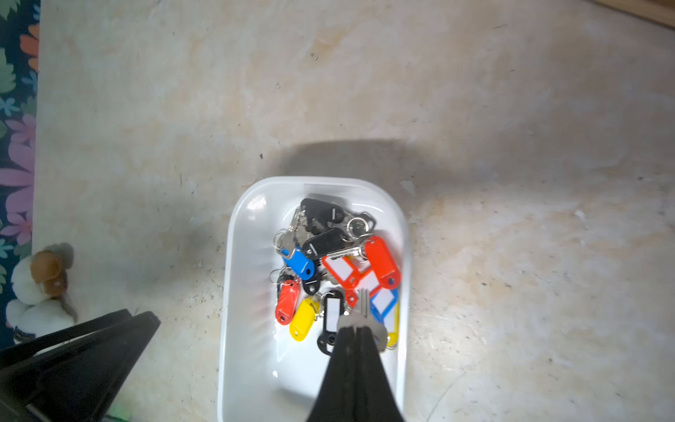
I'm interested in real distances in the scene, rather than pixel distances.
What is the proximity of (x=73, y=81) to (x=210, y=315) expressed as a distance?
43.7cm

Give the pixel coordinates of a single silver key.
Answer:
[362,305]

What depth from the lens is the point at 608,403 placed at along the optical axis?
18.7cm

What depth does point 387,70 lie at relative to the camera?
0.799ft

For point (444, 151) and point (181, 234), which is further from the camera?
point (181, 234)

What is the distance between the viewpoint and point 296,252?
0.837 ft

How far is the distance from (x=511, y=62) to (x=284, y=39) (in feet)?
0.79

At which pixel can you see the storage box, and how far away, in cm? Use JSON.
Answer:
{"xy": [251, 365], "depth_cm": 24.2}

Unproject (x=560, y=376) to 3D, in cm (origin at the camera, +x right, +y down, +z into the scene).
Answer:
(17.9, 13.1, 19.6)

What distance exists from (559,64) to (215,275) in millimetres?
411

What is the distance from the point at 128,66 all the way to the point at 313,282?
1.349ft

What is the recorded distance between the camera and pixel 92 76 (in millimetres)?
378

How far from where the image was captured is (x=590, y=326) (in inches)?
7.53

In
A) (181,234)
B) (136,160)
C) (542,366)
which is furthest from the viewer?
(136,160)

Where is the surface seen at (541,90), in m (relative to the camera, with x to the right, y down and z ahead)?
(0.171, -0.094, 0.206)

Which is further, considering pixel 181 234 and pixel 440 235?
pixel 181 234

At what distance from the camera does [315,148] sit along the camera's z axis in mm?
264

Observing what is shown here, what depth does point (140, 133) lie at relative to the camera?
13.51 inches

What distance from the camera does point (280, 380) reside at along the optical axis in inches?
10.46
